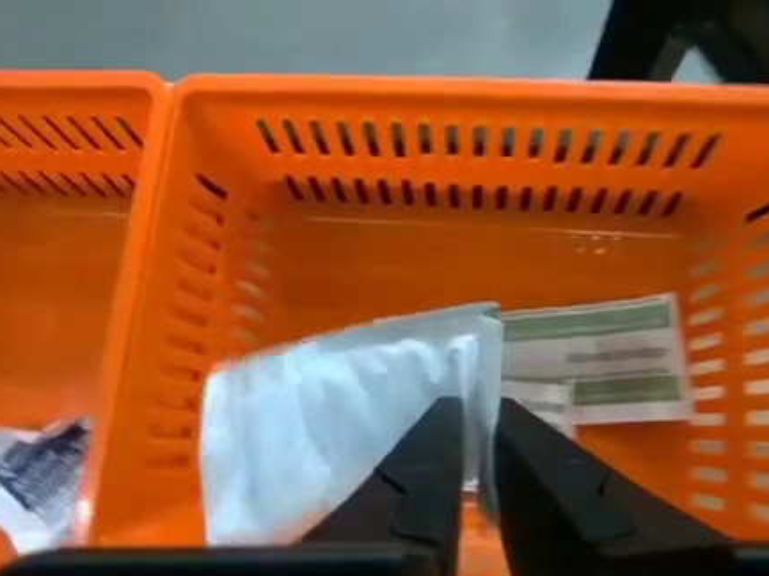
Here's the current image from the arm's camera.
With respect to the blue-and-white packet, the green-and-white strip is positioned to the right in the frame.
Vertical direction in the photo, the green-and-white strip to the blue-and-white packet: down.
